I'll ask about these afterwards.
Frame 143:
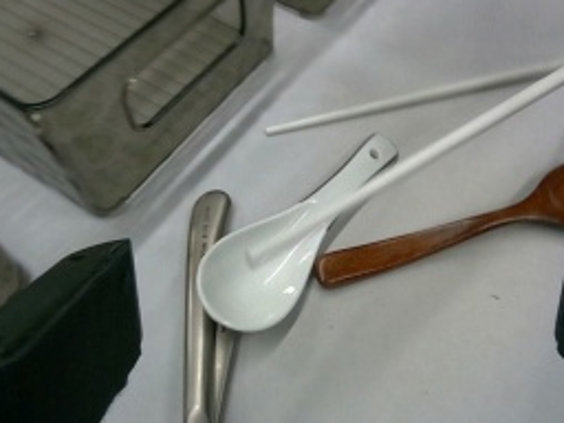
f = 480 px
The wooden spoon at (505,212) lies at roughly 22.3 cm from the camera.
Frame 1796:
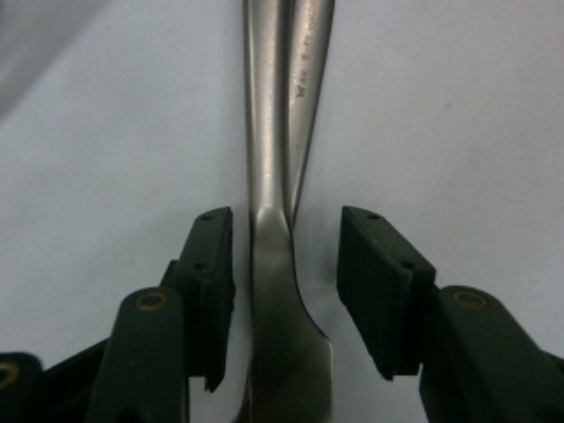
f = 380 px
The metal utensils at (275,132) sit 10.5 cm from the camera.
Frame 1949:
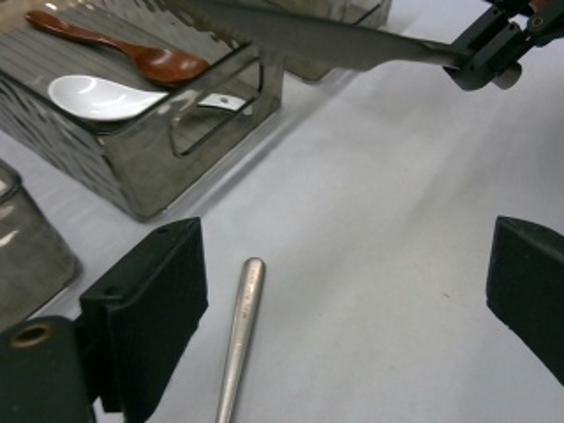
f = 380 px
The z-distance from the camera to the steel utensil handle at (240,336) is 20.4 cm.
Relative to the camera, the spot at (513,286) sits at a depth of 8.3 cm.
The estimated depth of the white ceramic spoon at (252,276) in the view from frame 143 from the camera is 20.5 cm.
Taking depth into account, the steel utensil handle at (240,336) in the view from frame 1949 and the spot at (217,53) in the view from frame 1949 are 23.2 cm apart.
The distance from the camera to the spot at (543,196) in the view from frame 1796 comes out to 12.1 cm.
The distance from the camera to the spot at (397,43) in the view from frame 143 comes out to 30.3 cm.
